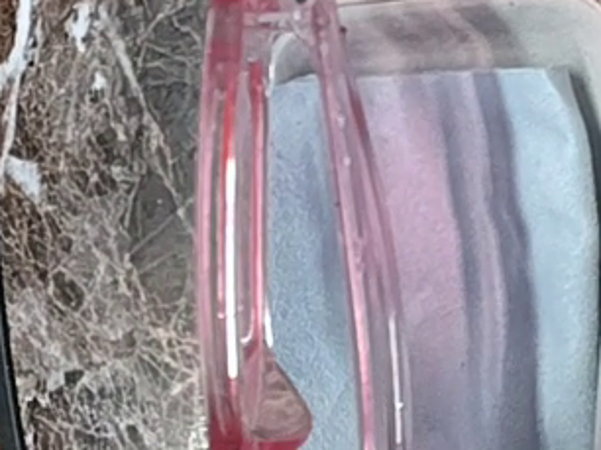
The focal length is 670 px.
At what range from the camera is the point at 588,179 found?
11.1cm

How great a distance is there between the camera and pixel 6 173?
16.7 centimetres

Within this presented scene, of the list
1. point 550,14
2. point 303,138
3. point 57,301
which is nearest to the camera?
point 550,14

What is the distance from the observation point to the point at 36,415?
16.7 centimetres

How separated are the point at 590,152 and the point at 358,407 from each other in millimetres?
64

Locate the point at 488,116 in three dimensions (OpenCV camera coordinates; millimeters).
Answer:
(34, -19, 116)

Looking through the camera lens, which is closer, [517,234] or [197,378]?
[517,234]

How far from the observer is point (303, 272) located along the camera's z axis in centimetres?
13.3

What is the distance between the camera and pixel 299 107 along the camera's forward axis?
131 mm

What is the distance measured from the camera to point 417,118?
0.122 metres

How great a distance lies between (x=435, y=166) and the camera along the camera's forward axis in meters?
0.121

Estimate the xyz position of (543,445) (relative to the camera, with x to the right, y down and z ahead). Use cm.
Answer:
(4.5, 4.2, 11.6)

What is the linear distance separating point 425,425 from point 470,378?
1.3cm

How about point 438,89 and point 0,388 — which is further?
point 0,388

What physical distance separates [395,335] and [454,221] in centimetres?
2.4

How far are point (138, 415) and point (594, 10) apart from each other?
0.133 metres

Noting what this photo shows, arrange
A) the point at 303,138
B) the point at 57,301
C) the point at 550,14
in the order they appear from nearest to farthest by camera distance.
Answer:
the point at 550,14 → the point at 303,138 → the point at 57,301

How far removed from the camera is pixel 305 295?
133 millimetres

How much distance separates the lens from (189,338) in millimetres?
150

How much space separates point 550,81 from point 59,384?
0.136 m

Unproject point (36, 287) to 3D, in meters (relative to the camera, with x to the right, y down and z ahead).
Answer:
(-0.068, 0.017, 0.165)

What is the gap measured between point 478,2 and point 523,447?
0.272ft

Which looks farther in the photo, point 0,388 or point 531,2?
point 0,388
